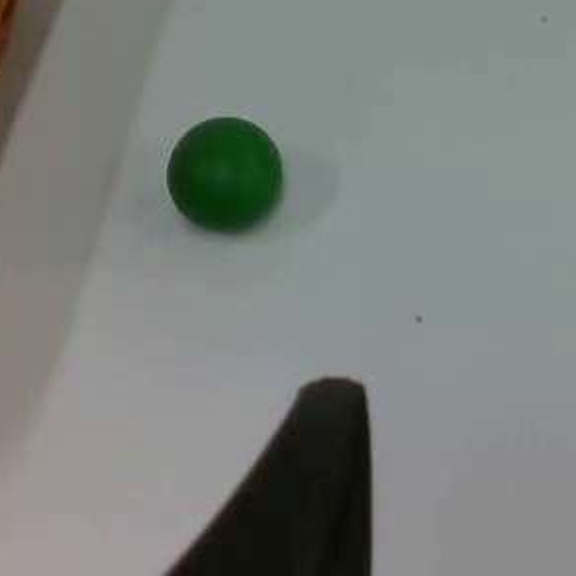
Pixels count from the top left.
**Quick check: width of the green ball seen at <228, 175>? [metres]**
To fit around the green ball seen at <228, 175>, the fingers should spread 0.044 metres.

